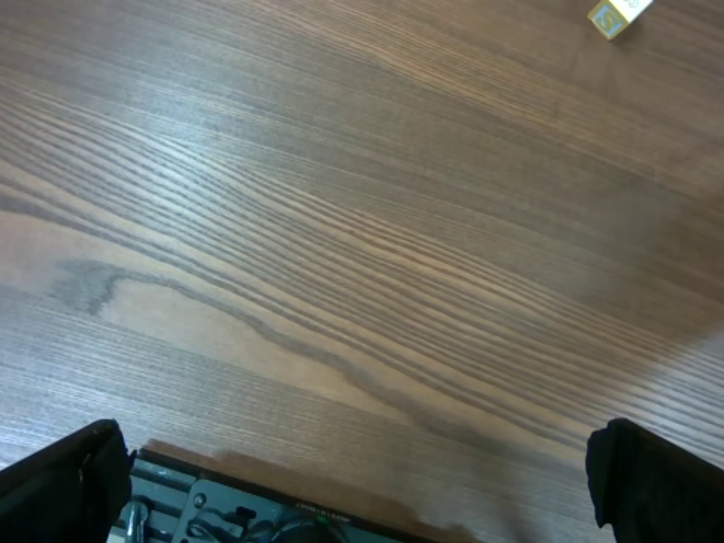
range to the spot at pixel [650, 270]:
17 inches
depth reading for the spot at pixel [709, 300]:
17 inches
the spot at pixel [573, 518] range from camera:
16 inches
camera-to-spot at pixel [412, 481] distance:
16 inches
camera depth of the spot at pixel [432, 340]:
16 inches
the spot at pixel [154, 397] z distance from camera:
15 inches
